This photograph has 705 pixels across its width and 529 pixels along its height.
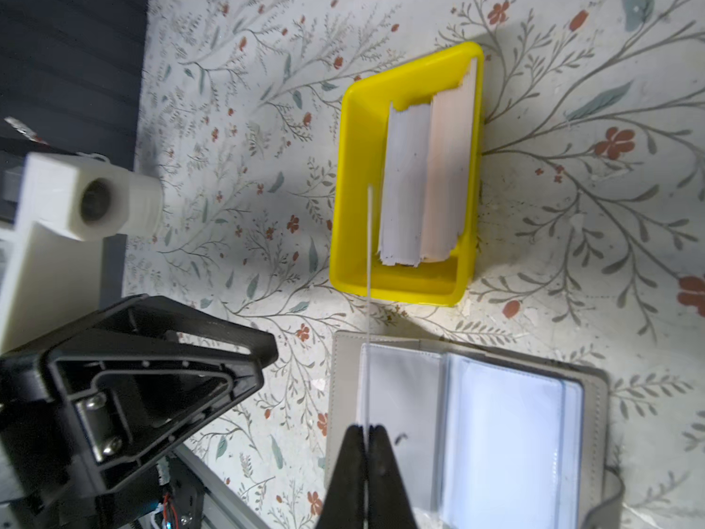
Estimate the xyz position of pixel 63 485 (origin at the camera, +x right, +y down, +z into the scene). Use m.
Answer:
(-0.123, 0.089, 0.143)

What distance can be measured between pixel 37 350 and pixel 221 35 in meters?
0.42

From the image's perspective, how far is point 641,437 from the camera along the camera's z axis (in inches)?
5.56

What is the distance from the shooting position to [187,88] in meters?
0.47

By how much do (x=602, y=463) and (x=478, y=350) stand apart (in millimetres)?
74

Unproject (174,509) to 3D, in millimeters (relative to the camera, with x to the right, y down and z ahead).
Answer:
(-219, 285, 406)

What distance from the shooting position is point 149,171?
0.55 meters

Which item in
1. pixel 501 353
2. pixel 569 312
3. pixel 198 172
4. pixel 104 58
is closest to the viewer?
pixel 569 312

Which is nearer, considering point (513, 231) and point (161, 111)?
point (513, 231)

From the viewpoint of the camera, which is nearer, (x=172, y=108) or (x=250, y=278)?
(x=250, y=278)

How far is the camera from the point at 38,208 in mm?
134

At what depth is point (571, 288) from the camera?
161 mm

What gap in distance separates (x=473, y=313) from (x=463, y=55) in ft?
0.45

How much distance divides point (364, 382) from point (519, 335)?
10.2 centimetres

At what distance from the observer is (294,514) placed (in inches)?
11.23

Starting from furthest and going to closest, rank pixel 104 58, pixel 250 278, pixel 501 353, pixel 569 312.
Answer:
1. pixel 104 58
2. pixel 250 278
3. pixel 501 353
4. pixel 569 312

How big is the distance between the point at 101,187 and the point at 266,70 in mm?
256

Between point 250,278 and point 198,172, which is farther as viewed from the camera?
point 198,172

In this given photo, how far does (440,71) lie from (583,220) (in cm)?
11.0

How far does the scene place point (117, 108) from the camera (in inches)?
24.50

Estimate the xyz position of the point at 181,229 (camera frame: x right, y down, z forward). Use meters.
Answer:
(-0.238, -0.046, 0.459)

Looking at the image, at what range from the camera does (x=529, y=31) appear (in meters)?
0.18

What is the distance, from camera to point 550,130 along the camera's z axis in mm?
171
